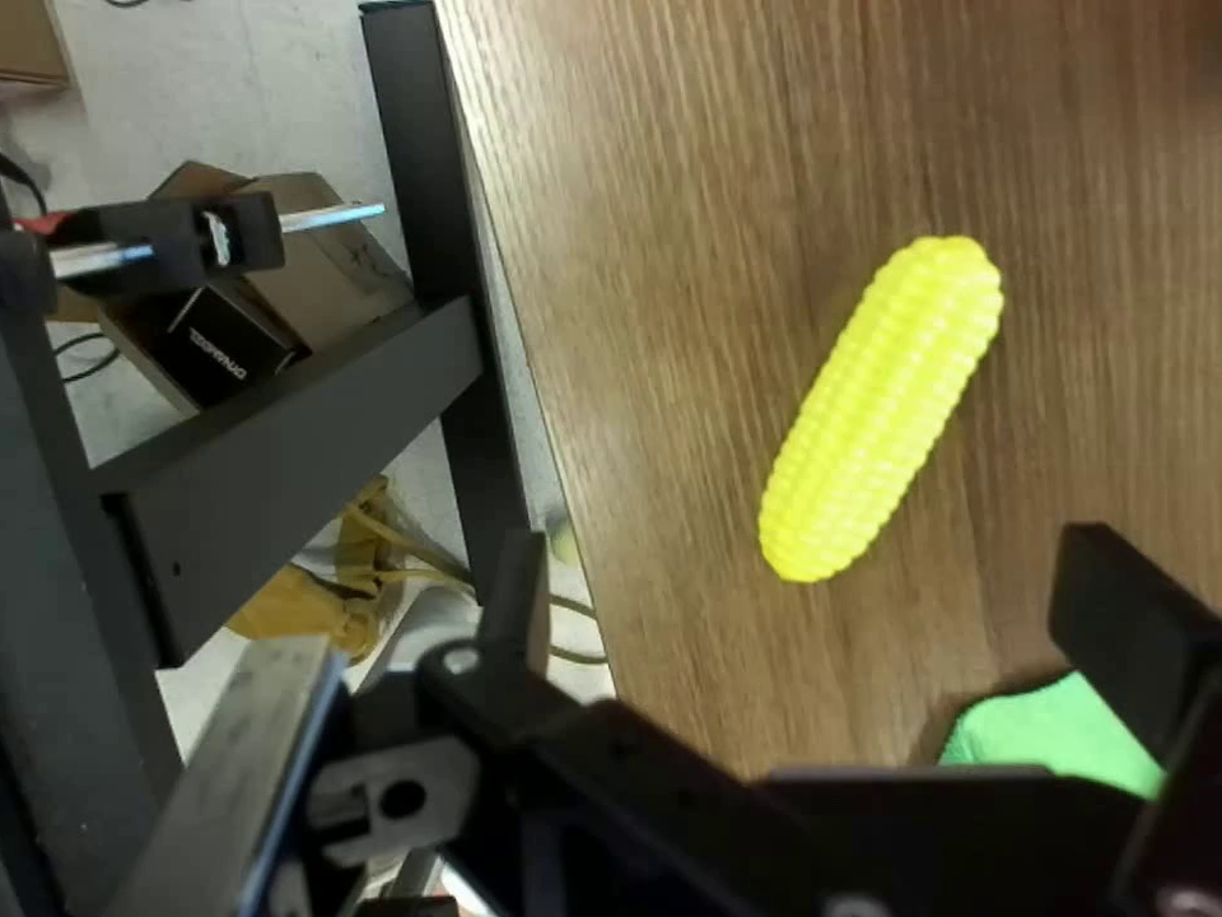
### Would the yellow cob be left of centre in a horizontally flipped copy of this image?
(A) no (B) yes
(B)

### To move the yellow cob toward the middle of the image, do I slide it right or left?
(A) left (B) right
(A)

